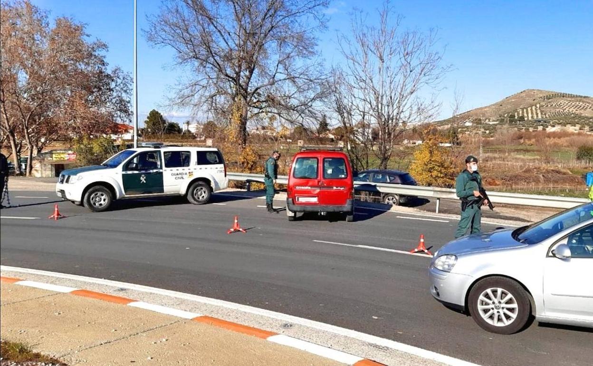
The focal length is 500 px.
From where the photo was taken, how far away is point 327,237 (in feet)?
36.2

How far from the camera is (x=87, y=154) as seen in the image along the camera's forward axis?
28.0m

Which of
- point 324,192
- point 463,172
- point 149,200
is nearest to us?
point 463,172

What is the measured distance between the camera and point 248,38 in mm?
27641

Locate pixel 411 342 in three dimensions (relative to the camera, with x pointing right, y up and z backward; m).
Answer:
(1.16, -1.61, -5.08)

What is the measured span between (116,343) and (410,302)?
3649 millimetres

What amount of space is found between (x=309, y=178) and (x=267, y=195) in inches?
98.1

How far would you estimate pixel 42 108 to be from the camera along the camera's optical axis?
29.2m

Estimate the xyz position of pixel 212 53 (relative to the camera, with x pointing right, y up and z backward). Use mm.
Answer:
(-4588, 7043, -27391)

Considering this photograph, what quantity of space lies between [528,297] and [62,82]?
1150 inches

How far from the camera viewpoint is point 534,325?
5637mm

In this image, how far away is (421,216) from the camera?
14.7 meters

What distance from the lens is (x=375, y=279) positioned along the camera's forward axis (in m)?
7.58

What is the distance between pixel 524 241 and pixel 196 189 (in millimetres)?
12399

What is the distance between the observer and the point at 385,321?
5742 millimetres

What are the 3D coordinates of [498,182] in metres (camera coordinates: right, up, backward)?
(11.81, 0.01, -29.41)

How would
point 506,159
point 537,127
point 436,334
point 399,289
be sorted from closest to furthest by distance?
point 436,334, point 399,289, point 506,159, point 537,127

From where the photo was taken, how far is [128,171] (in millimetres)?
14992

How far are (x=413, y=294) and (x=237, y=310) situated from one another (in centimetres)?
246

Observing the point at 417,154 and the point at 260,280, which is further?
the point at 417,154

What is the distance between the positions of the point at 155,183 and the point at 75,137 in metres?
18.2

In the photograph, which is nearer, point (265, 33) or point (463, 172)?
point (463, 172)

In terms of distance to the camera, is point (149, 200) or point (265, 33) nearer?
point (149, 200)
